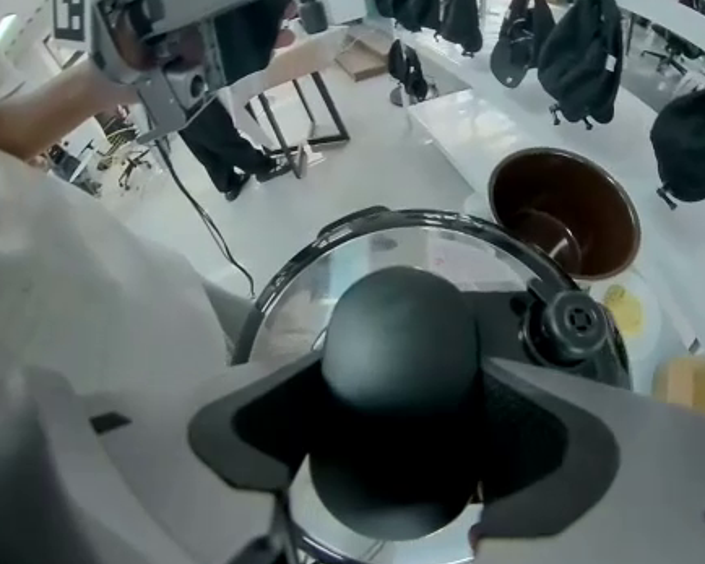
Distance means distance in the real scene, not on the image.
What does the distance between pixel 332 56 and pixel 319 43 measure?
0.101 meters

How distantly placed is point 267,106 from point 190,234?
3.503 feet

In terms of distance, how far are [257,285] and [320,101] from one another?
1642mm

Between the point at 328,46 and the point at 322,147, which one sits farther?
the point at 322,147

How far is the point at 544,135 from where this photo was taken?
16.41 inches

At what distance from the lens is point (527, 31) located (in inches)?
11.79

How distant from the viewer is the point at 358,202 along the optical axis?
4.429 feet

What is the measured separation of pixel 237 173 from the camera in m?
1.570

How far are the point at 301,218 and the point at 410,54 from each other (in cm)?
106.8

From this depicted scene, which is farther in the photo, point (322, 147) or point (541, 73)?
point (322, 147)

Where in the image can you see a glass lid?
[312,268]

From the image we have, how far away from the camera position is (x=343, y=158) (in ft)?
4.978

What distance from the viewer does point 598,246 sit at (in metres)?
0.251

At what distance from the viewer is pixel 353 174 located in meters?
1.439

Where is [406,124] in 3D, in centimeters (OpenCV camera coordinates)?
(36.1, -113.9, 150.7)

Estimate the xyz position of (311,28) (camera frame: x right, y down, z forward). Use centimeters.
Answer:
(-29.3, -128.7, 88.6)

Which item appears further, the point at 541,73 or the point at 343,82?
the point at 343,82

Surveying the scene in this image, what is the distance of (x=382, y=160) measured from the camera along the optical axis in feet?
4.675
